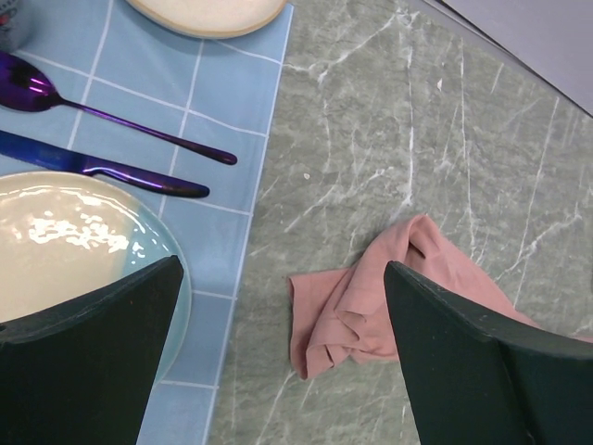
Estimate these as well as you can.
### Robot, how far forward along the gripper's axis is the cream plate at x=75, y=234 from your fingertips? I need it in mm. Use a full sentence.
Looking down the gripper's axis, the fingertips are behind the cream plate at x=75, y=234 by 97 mm.

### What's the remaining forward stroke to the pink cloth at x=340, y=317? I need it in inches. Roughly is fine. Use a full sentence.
In the pointing direction, the distance still to close between the jaws and the pink cloth at x=340, y=317 is 3 in.

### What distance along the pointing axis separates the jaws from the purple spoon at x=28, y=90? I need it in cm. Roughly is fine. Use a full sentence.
The approach-axis offset between the TCP and the purple spoon at x=28, y=90 is 17 cm.

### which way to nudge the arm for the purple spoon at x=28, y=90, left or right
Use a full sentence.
With respect to the fingers, the purple spoon at x=28, y=90 is located on the left.

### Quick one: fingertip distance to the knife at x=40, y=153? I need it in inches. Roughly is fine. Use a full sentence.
The knife at x=40, y=153 is located 10 in from the end effector's fingertips.

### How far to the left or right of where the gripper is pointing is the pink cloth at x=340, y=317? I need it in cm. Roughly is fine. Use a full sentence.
Seen from the wrist camera, the pink cloth at x=340, y=317 is offset from the fingertips by 5 cm to the right.

